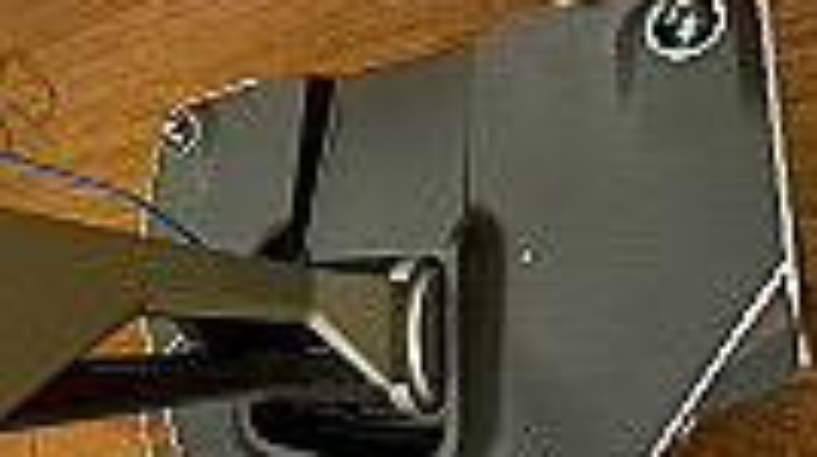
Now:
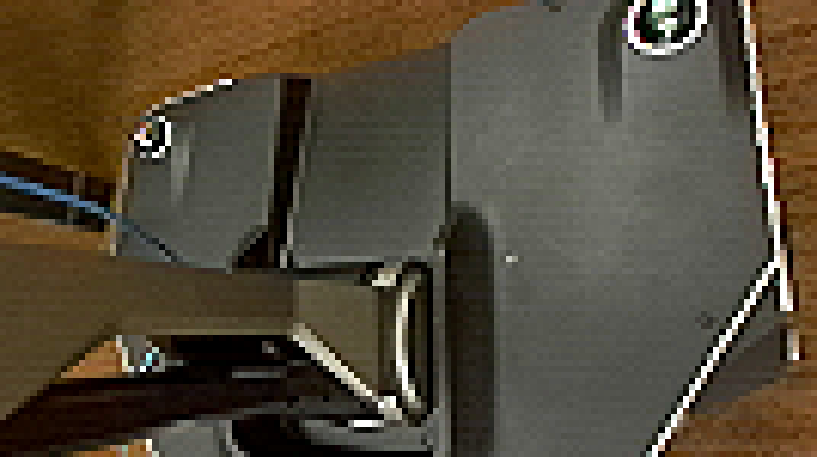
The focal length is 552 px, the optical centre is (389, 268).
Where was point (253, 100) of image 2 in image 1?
[278, 99]
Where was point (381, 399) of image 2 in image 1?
[393, 386]
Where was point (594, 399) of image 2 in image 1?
[600, 396]
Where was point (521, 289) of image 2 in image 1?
[532, 287]
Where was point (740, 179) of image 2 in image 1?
[752, 184]
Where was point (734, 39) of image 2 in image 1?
[752, 45]
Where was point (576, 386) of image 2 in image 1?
[583, 383]
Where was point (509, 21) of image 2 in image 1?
[529, 25]
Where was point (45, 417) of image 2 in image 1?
[81, 384]
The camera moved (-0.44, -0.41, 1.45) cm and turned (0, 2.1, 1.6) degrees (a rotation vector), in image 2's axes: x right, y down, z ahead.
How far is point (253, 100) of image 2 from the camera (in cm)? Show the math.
In image 1: (278, 99)
Lens distortion: small
Corrected for the turn = (278, 99) rotated by (0, -2.1, -1.6) degrees = (252, 101)
Parallax in x = 252 - 253 = -1 px, too small to triangulate
Depth by eye ~ 59.9 cm
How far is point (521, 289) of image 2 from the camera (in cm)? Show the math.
In image 1: (532, 287)
Lens distortion: small
Corrected for the turn = (532, 287) rotated by (0, -2.1, -1.6) degrees = (511, 283)
Parallax in x = 511 - 521 = -10 px
Pixels from centre = 511 - 389 = 122 px
Depth = (focal length * move right - pixels from centre * move ahead) / parallax = (552 * (-0.44) - 122 * 1.45) / (-10) = (-242.88 - 176.9) / (-10) = -419.78 / (-10) = 42.0 cm
